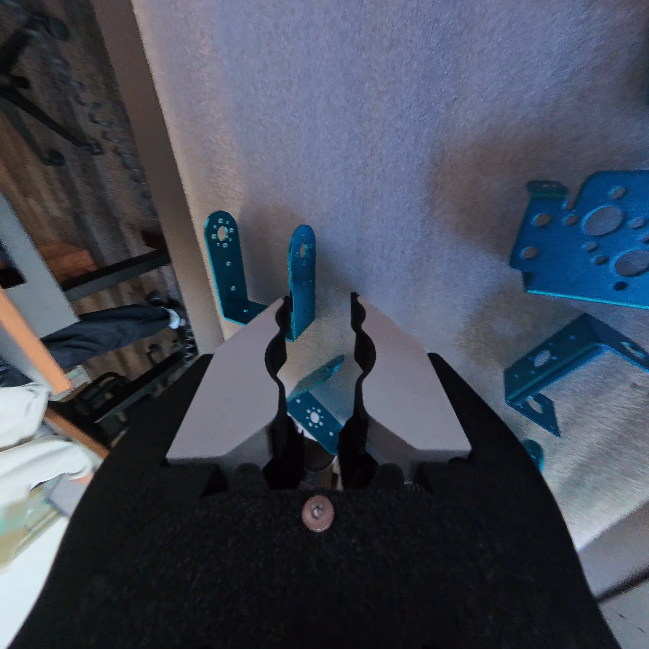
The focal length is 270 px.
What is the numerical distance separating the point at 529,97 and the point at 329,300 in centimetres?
11.5

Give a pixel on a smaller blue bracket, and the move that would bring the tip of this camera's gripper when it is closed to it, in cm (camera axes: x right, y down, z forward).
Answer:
(316, 414), offset (-0.7, 8.5, 6.1)

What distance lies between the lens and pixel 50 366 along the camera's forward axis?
26.67 inches

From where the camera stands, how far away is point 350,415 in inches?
8.28

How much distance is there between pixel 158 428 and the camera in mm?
69

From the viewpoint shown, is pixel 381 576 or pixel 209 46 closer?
pixel 381 576

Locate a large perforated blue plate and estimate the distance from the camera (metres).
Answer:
[590, 242], 0.080 metres

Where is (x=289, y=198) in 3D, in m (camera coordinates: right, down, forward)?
(-0.018, -0.066, 0.142)

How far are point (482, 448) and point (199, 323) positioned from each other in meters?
0.24

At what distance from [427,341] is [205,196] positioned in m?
0.16

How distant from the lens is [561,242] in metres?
0.08

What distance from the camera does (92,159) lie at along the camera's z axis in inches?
52.39

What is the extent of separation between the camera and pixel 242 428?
0.07 metres

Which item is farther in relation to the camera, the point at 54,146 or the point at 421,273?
the point at 54,146

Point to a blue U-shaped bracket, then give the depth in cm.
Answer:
(228, 267), 16.3 cm

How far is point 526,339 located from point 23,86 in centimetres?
199.4

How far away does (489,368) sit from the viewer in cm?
14.1

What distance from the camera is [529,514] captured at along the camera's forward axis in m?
0.05

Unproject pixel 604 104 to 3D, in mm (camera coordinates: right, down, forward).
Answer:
(84, -66, 81)

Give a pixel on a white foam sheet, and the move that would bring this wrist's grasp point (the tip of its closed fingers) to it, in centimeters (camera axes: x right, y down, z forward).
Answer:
(386, 123), offset (2.4, -6.5, -4.5)

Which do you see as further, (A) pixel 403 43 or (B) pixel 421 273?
(B) pixel 421 273
